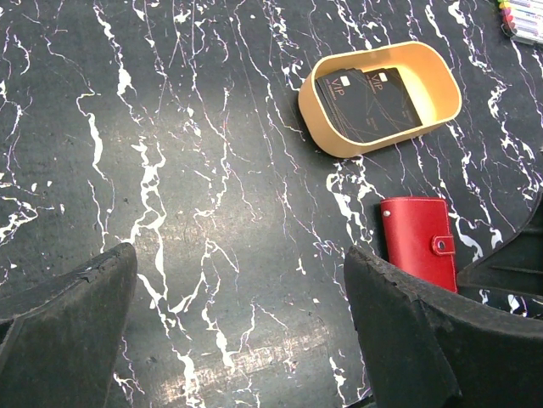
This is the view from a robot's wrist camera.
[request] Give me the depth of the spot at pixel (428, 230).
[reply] 15.4 in
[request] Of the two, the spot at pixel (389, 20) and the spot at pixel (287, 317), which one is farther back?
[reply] The spot at pixel (389, 20)
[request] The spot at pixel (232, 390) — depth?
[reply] 11.9 in
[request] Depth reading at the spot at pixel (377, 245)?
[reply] 15.5 in
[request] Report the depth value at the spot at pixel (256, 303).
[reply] 13.0 in
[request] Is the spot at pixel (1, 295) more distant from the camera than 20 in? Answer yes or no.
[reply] No
